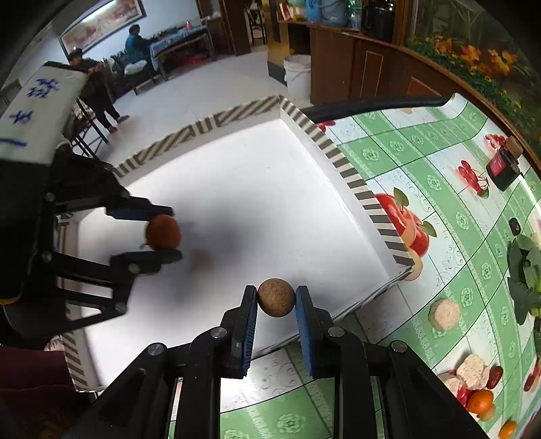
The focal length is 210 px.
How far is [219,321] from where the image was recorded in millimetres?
153

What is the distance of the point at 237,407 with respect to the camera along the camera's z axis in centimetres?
12.6

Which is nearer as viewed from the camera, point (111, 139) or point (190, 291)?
point (190, 291)

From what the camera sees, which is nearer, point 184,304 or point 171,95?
point 184,304

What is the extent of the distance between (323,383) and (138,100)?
11.968 ft

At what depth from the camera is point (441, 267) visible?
0.502ft

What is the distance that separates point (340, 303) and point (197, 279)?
118mm

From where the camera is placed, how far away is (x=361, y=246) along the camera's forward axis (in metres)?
0.167

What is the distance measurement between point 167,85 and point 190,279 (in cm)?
339.6

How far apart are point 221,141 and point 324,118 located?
0.456ft

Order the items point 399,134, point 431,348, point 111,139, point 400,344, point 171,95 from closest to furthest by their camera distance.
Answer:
point 400,344 → point 431,348 → point 399,134 → point 111,139 → point 171,95

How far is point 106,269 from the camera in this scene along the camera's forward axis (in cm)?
9.8

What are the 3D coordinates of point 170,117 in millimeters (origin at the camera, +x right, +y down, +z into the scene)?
(-1021, -1242, 1657)

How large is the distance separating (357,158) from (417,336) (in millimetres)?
197

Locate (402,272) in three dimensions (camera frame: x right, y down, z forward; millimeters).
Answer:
(99, 25, 135)

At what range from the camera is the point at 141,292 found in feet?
0.544

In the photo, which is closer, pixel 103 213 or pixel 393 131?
pixel 103 213

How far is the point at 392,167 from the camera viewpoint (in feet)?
0.669

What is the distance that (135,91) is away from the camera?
2261 mm

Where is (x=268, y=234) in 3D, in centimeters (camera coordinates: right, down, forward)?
(-0.3, -0.5, 17.7)

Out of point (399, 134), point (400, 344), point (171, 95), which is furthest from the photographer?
point (171, 95)

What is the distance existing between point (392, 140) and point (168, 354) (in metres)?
0.314

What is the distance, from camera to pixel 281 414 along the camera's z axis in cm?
12.1
